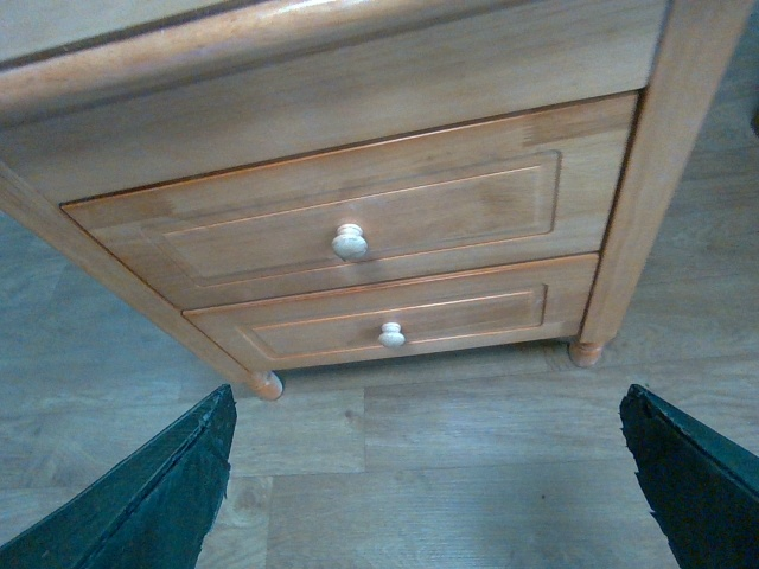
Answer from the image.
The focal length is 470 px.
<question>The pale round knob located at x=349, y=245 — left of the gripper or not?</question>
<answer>yes</answer>
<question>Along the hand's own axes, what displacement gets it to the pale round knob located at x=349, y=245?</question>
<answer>0.030 m to the left; 0.065 m down; 0.218 m forward</answer>
